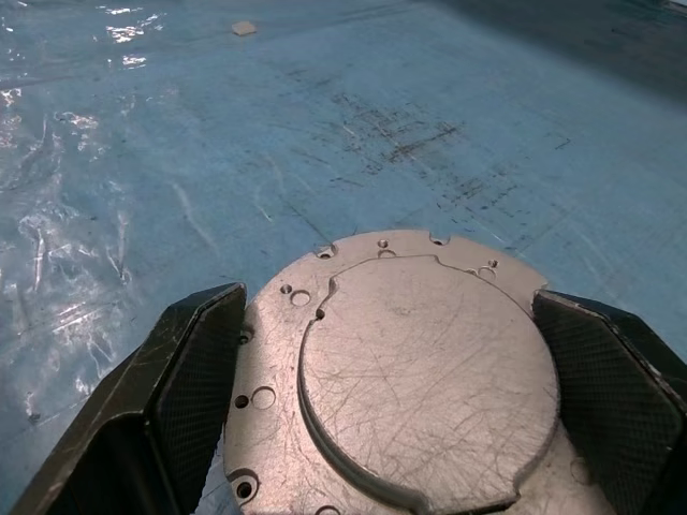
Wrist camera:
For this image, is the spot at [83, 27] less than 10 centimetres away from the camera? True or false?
False.
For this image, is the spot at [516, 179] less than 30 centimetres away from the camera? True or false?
True.
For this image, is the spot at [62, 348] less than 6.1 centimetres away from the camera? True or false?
False.
